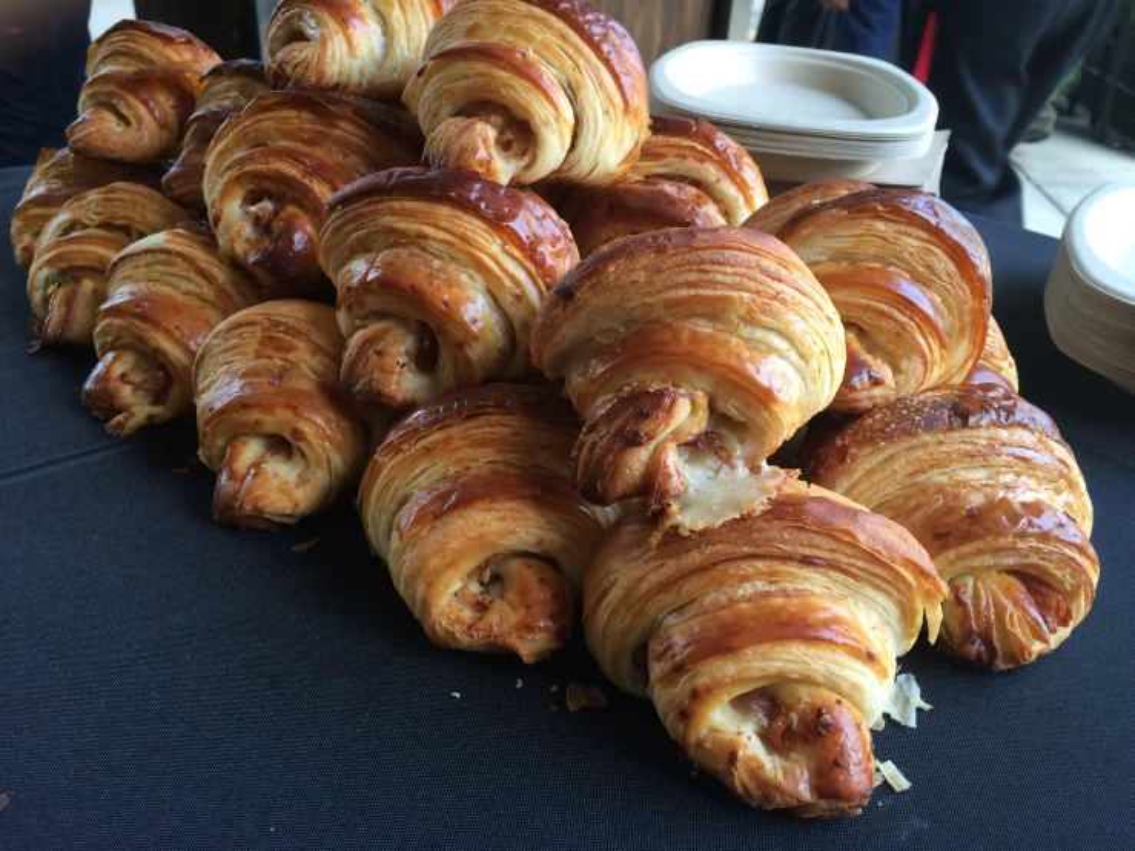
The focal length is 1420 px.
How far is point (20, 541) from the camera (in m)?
0.520
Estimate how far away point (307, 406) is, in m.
0.518
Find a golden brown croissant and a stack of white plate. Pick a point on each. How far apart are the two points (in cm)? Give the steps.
Golden brown croissant: at (765, 639), depth ≈ 42.2 cm
Stack of white plate: at (797, 103), depth ≈ 74.4 cm
Offset in the image plane ≈ 24.0 cm
Depth offset = 74.4 - 42.2 = 32.2 cm
Distance = √(offset in the image plane² + depth offset²) = √(24.0² + 32.2²) = 40.2 cm
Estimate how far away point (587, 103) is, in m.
0.515
